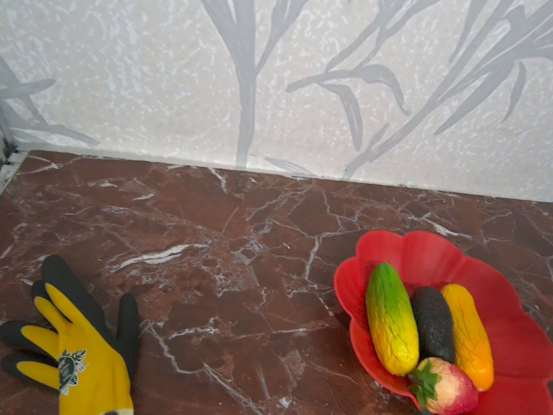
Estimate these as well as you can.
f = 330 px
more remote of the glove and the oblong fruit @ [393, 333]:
The oblong fruit.
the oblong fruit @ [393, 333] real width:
4.9 cm.
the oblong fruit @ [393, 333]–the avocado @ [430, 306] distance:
6.2 cm.
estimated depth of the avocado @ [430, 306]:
38.5 cm.
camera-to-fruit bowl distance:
34.2 cm.
